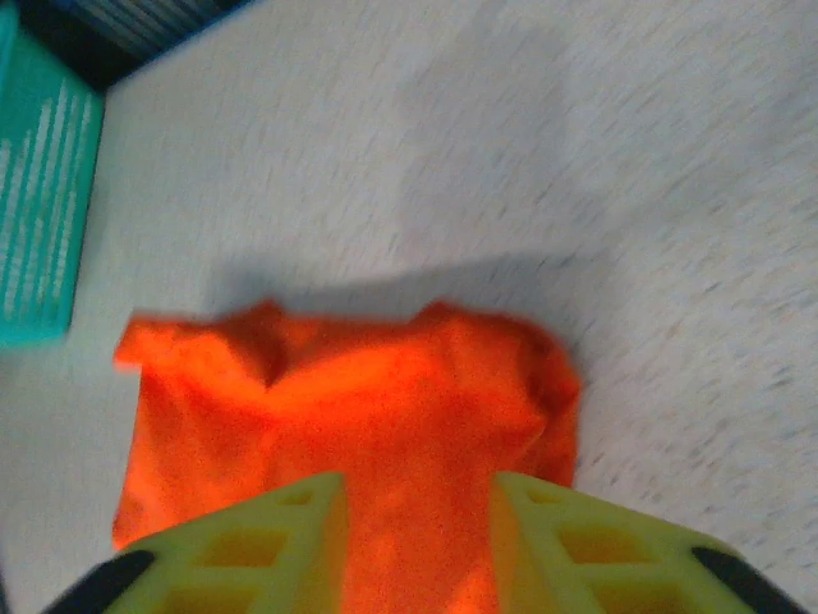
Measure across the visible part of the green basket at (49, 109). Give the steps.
Physical size ≈ 28.8 cm
Opposite edges: (51, 55), (51, 338)
Size in pixels = 338 − 55 = 283 px
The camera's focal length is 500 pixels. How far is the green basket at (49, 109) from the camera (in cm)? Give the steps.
Distance from the camera = focal length × physical size / size in pixels = 500 × 28.8 / 283 = 50.9 cm
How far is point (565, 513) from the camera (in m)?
0.073
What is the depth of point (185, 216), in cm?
43.7
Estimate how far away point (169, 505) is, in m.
0.294
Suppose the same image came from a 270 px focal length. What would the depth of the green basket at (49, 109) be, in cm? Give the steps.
Distance from the camera = focal length × physical size / size in pixels = 270 × 28.8 / 283 = 27.5 cm
